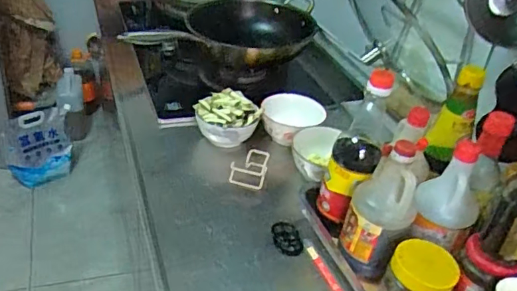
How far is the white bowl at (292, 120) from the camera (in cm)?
103.2
